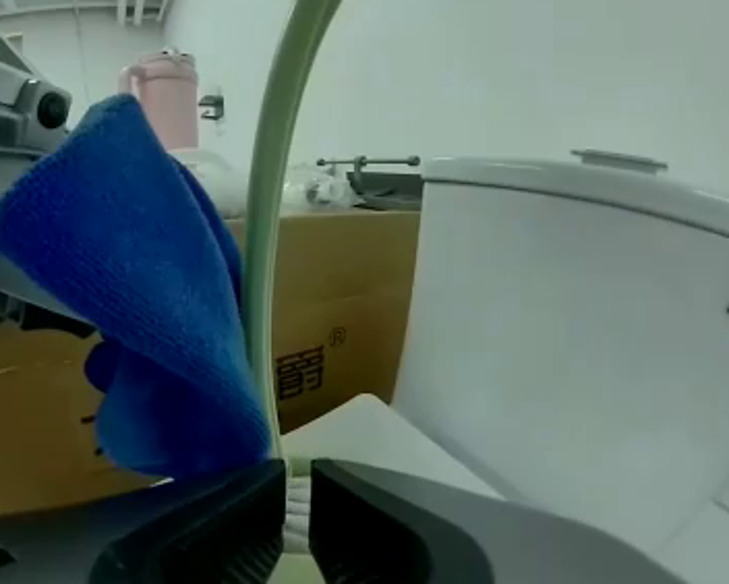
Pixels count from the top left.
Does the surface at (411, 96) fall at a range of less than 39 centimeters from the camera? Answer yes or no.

no

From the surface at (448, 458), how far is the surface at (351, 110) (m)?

Estimated: 0.748 meters.

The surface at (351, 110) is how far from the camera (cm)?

The depth is 71.7 centimeters.

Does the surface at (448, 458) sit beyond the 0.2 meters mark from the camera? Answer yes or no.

yes

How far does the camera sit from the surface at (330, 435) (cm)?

The depth is 33.8 centimeters.

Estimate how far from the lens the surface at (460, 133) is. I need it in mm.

About 526 millimeters.

